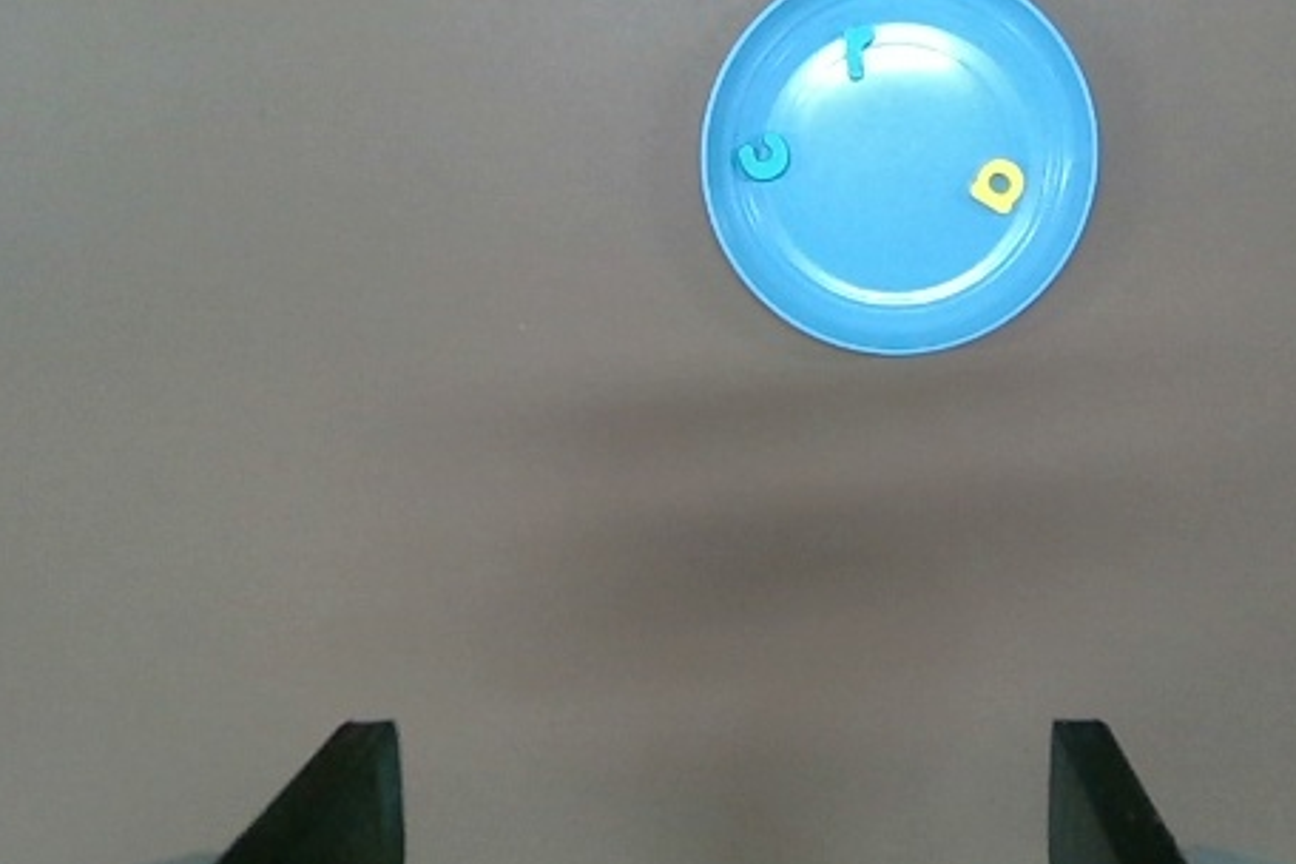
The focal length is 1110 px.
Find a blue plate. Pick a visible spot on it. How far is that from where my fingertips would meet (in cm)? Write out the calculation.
Where the fingertips would meet: at (729, 744), depth: about 16.4 cm
Blue plate: at (876, 245), depth: about 57.6 cm
Forward = object depth - fingertip depth = 57.6 - 16.4 = 41.2 cm
Right of the fingertips: about 5.1 cm
Down from the fingertips: about -10.5 cm
Straight-line distance = sqrt(forward^2 + right^2 + down^2) = sqrt(41.2^2 + 5.1^2 + (-10.5)^2) = 42.8 cm
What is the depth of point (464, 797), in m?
0.643
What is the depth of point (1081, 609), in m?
0.615
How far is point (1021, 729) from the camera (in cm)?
62.8
